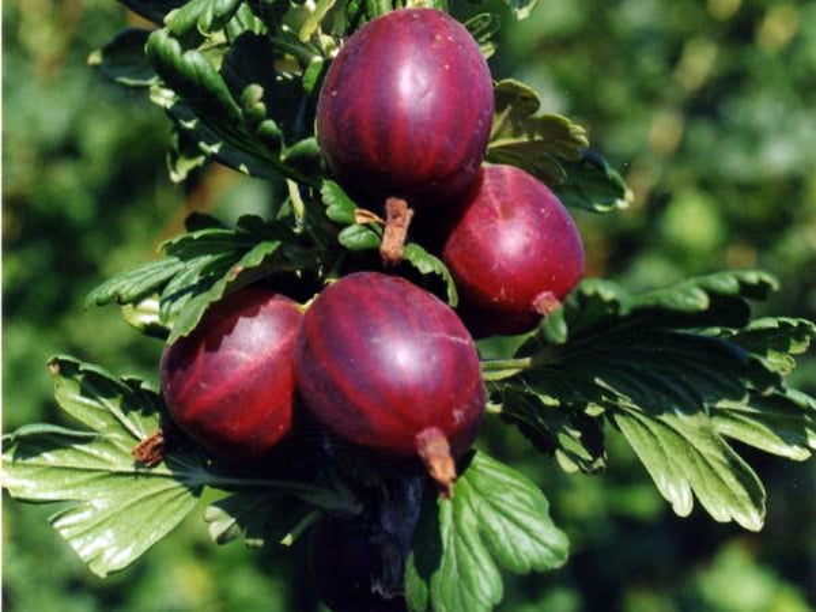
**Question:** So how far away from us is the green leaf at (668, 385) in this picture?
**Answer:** 20.7 cm

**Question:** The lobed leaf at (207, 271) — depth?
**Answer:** 21.2 cm

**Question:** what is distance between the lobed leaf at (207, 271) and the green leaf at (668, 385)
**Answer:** 5.2 cm

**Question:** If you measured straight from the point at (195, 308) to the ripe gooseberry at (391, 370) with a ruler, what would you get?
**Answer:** 2.4 cm

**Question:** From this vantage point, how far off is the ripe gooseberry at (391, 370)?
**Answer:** 19.8 cm

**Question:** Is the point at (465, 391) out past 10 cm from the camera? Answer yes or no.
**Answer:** Yes

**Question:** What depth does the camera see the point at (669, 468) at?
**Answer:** 22.6 cm

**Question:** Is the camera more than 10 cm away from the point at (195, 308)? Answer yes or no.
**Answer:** Yes

